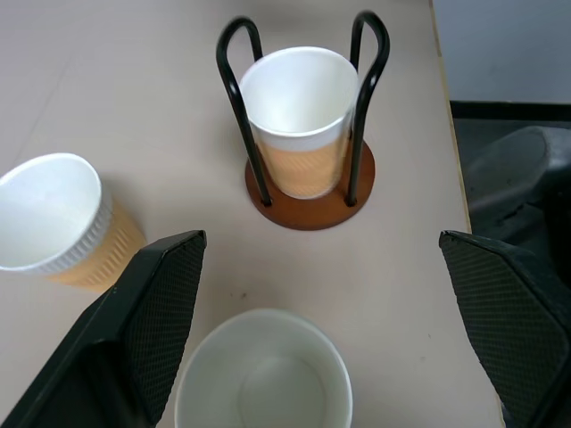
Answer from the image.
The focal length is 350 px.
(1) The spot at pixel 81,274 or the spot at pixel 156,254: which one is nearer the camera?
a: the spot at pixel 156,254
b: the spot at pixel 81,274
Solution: a
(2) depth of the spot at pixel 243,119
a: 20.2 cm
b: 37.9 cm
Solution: a
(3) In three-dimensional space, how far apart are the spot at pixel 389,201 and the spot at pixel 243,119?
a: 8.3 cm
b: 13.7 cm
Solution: b
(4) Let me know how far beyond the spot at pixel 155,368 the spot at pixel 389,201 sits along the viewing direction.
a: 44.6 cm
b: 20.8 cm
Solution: b
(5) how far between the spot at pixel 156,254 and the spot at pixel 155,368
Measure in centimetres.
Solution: 2.3 cm
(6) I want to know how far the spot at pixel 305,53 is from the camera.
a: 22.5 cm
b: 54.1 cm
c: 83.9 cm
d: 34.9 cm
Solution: a
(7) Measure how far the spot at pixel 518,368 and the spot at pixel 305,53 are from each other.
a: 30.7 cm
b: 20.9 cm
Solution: b
